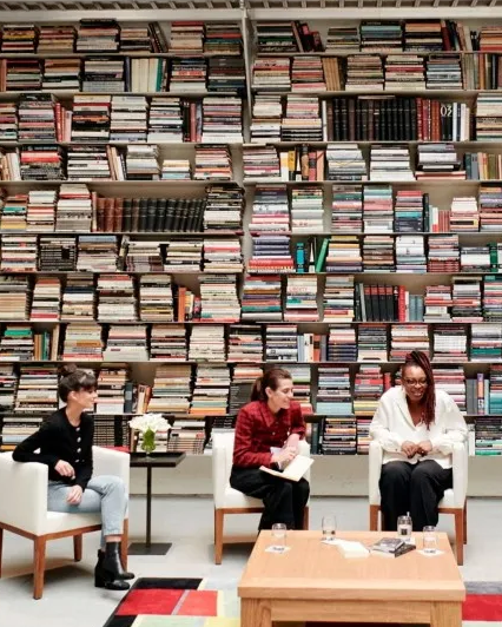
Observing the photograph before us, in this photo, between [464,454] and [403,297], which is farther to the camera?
[403,297]

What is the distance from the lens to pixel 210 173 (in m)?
6.27

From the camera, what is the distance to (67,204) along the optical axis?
20.9 ft

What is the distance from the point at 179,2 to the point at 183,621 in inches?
147

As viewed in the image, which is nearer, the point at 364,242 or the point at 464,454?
the point at 464,454

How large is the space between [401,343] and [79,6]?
3057 millimetres

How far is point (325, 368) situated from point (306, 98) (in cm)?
182

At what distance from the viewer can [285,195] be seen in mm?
6266

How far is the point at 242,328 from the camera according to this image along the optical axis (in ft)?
20.7

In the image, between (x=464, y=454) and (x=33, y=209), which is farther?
(x=33, y=209)

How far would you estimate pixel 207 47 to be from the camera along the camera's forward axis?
6276 millimetres

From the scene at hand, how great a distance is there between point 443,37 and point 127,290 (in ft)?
9.00

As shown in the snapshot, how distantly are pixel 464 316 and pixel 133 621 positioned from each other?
3.15m

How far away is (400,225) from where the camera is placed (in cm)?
616

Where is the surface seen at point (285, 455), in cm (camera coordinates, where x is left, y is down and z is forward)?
(-18, 73, 488)

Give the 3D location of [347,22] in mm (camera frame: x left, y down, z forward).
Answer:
(-664, -2018, 6318)

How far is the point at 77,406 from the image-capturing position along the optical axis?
4.60 m

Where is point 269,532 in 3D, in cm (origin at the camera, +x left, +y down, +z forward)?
(-8, 94, 412)

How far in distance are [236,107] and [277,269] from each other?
113 cm

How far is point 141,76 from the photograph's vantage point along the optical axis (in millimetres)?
6311

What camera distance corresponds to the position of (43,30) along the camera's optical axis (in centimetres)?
642
